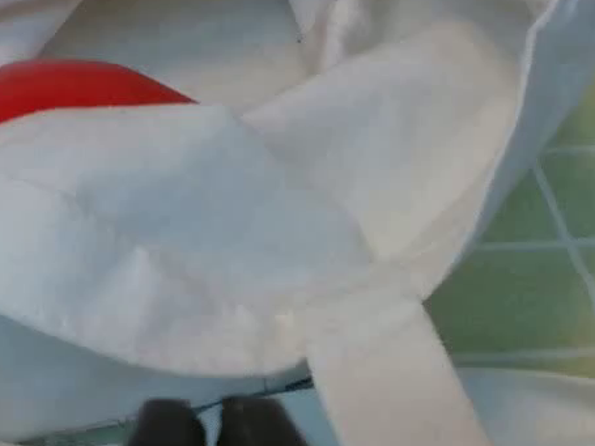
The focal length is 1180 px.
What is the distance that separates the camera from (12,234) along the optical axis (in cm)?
23.4

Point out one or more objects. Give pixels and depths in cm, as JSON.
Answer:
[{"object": "cloth bag", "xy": [154, 232], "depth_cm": 25.2}, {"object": "vegetable", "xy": [62, 90], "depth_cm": 28.8}]

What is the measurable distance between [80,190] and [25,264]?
20 millimetres

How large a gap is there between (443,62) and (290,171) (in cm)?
5.7

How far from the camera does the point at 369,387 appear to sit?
0.242m

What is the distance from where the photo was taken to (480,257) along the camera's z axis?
0.337 meters

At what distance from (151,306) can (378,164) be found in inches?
2.96

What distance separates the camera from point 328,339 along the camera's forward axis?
251mm

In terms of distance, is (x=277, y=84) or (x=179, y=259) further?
(x=277, y=84)

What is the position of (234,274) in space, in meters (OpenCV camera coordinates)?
(-0.014, 0.011, 0.261)

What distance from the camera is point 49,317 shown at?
0.231 m

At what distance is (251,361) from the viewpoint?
0.817 feet

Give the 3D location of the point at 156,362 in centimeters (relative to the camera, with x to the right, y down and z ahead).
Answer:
(-2.9, 2.9, 24.1)

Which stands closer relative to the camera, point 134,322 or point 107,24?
point 134,322

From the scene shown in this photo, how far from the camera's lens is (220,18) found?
0.397 metres

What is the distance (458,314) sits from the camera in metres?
0.321

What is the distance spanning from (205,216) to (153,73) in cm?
13.1

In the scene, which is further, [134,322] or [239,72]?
[239,72]
